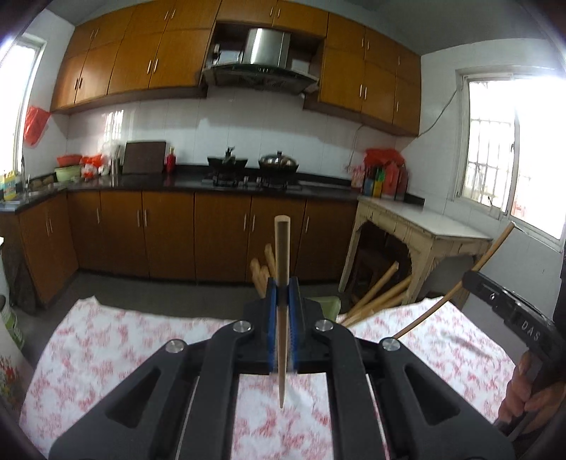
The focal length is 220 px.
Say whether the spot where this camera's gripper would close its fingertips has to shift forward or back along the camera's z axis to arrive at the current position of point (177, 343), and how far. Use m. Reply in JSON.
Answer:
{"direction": "back", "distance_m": 0.063}

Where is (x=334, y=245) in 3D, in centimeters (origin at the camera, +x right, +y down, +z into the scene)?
(40.6, 10.9, 166.8)

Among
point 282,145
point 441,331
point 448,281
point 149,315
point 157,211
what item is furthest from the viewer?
point 282,145

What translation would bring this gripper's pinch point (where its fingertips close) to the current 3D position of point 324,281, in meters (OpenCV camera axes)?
(0.361, 0.395, 1.682)

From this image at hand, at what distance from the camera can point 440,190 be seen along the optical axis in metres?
1.52

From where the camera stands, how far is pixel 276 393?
0.31 metres

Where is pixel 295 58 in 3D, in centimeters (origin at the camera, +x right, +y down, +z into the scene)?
(12.5, -161.5, 156.8)

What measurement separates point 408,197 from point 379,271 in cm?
108.4

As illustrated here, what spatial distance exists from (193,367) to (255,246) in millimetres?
1475

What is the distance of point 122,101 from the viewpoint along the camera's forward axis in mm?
1275

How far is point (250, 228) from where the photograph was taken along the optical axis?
1469mm

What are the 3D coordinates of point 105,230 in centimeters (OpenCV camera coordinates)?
(-130.2, -0.4, 121.6)

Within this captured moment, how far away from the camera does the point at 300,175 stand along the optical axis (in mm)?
1972

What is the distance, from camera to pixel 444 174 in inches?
57.31

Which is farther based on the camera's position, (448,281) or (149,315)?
(448,281)

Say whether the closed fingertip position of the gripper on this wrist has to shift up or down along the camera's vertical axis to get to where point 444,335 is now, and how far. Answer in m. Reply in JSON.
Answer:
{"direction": "down", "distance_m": 0.277}

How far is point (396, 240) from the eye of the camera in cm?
170.6

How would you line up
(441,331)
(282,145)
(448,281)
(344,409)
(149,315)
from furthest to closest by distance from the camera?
(282,145) → (448,281) → (441,331) → (149,315) → (344,409)

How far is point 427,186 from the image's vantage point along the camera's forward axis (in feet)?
5.49

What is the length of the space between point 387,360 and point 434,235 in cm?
100.0

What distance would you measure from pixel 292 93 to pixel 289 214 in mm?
1127

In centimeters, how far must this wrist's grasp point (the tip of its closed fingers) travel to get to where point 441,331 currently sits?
65.4

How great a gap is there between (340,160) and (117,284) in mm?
2276

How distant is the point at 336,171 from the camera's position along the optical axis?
2.04 metres

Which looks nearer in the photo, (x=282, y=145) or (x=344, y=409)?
(x=344, y=409)

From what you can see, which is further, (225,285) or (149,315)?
(225,285)

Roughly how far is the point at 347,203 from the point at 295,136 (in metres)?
0.81
